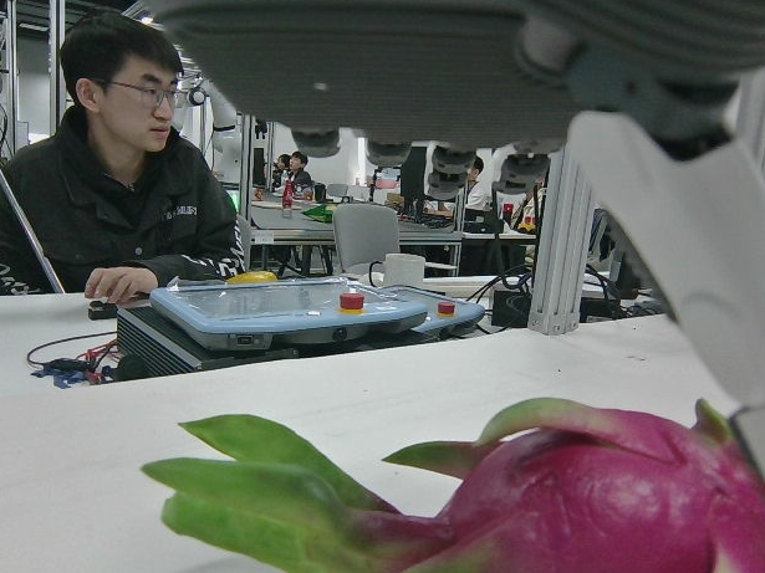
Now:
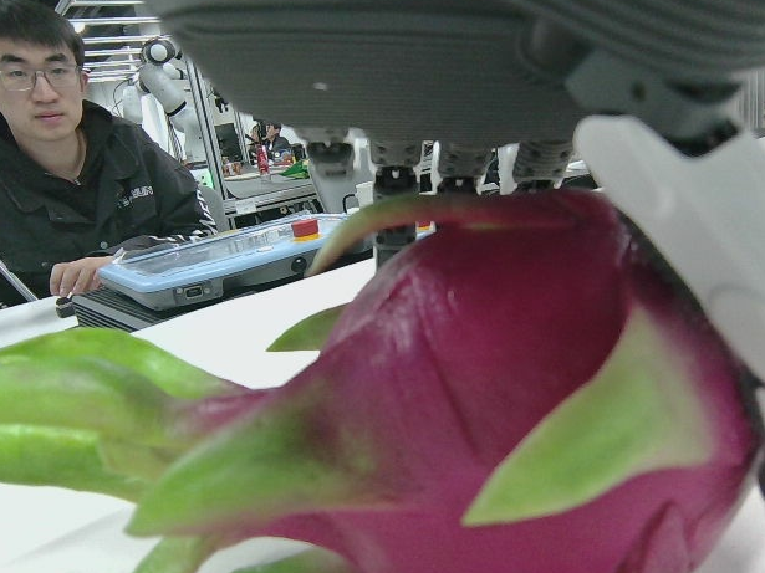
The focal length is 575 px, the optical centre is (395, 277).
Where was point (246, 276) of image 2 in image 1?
[293, 335]
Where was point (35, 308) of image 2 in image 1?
[63, 302]
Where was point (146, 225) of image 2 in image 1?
[181, 241]
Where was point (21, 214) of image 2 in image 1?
[72, 206]
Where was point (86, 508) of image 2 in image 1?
[189, 552]
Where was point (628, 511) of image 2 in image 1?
out of view
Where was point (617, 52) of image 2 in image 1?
on the gripper
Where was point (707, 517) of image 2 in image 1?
out of view
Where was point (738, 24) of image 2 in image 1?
on the gripper
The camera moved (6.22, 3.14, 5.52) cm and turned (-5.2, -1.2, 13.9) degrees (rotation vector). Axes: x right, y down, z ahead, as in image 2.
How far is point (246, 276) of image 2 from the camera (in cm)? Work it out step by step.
Match in image 1: (293, 335)
Lens distortion: small
Corrected for the turn = (293, 335) rotated by (5.2, 1.2, -13.9) degrees = (316, 304)
Parallax in x = 316 - 246 = 70 px
Pixels from centre = 316 - 395 = -79 px
Depth = (focal length × move right - pixels from centre × move ahead) / parallax = (575 × 6.22 - (-79) × 5.52) / 70 = (3576.5 - (-436.08)) / 70 = 4012.58 / 70 = 57.3 cm
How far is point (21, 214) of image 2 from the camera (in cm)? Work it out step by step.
Match in image 1: (72, 206)
Lens distortion: small
Corrected for the turn = (72, 206) rotated by (5.2, 1.2, -13.9) degrees = (71, 233)
Parallax in x = 71 - 21 = 50 px
Pixels from centre = 71 - 395 = -324 px
Depth = (focal length × move right - pixels from centre × move ahead) / parallax = (575 × 6.22 - (-324) × 5.52) / 50 = (3576.5 - (-1788.48)) / 50 = 5364.98 / 50 = 107.3 cm
